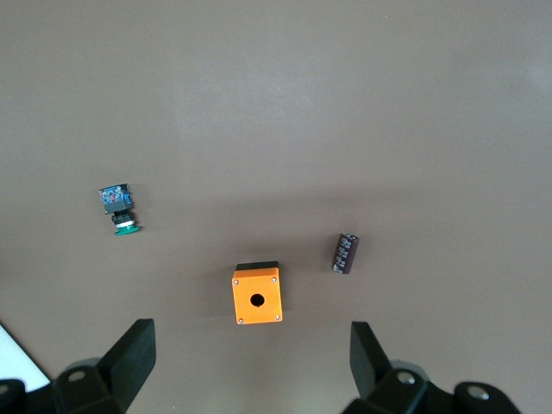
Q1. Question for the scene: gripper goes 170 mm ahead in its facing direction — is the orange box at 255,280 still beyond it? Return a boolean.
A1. true

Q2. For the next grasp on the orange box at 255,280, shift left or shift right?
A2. left

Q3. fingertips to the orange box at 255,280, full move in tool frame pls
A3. 20 mm to the left; 92 mm down; 342 mm forward

